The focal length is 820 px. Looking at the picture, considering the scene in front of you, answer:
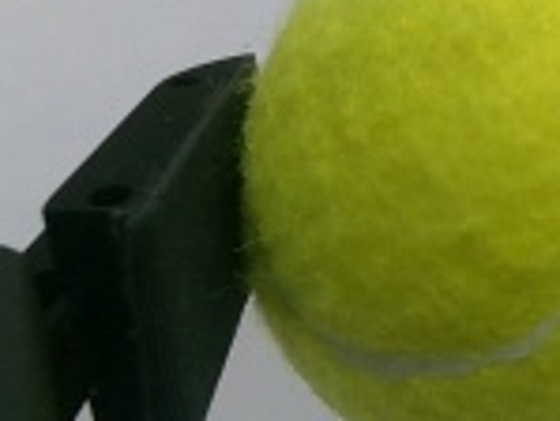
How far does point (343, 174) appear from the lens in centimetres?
8.2

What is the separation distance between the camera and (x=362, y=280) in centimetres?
8.2

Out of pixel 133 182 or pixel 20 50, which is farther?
pixel 20 50

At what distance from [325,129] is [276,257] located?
0.017 meters

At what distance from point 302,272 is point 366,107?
0.020m

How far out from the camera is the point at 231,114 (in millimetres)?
101

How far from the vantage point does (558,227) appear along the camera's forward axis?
2.82 inches

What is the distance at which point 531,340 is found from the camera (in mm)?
75

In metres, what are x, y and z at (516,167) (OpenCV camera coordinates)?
(0.021, -0.004, 0.072)

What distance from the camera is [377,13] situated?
0.082 m

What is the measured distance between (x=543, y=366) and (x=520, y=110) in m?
0.025

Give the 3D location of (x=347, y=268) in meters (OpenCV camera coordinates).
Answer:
(0.007, 0.006, 0.083)

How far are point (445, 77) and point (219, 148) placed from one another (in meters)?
0.032

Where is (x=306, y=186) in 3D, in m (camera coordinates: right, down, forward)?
(0.003, -0.003, 0.086)

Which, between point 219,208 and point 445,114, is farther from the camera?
point 219,208

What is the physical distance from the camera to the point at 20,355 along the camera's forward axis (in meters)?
0.071

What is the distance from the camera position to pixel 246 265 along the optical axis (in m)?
0.102

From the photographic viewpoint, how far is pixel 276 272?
0.306 ft

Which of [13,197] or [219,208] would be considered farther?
[13,197]

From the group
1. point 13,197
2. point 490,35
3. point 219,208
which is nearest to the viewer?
point 490,35

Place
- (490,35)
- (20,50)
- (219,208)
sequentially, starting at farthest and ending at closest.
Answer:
(20,50)
(219,208)
(490,35)
